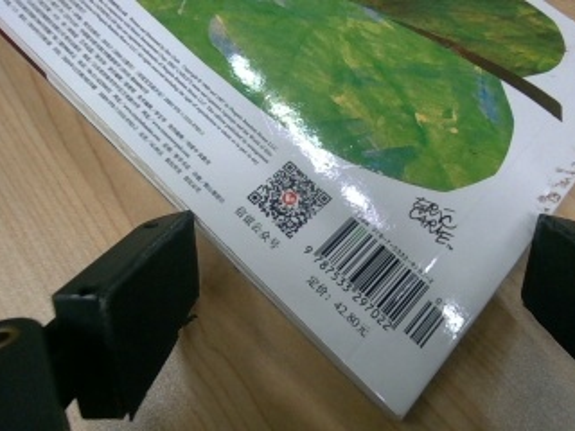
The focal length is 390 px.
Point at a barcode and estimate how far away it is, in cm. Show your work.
Position in the image: (381, 277)
Edge pixels: (333, 235), (413, 307)
Size in the image = sqrt((413 - 333)**2 + (307 - 235)**2) = 108 px
Actual size ~ 2.3 cm
Distance = focal length * actual size / size in the image = 390 * 2.3 / 108 = 8.3 cm
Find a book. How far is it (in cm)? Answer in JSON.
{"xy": [367, 131], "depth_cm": 9.8}
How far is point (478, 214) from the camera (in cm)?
9.1
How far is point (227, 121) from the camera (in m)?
0.10
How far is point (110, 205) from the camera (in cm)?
10.9
